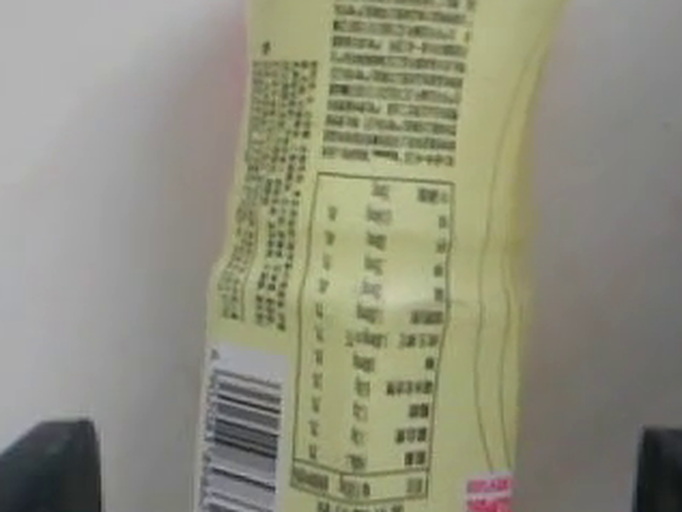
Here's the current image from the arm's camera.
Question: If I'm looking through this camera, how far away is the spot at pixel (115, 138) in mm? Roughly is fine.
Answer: 247

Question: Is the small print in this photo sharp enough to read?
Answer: No, the image is too blurry for the small print to be read clearly.

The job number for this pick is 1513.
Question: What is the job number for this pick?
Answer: The job number is 1513.

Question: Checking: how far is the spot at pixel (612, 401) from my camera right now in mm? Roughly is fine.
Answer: 230

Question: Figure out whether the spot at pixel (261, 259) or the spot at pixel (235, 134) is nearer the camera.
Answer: spot at pixel (261, 259)

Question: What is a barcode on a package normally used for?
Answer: It is scanned to identify the product, for example at a checkout.

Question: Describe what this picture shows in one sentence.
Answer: A pale yellow bottle with printed text, a boxed table and a barcode lies against a plain whitish surface, with dark gripper tips at the lower left and right edges.

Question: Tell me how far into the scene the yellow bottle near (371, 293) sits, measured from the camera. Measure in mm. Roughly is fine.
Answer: 177

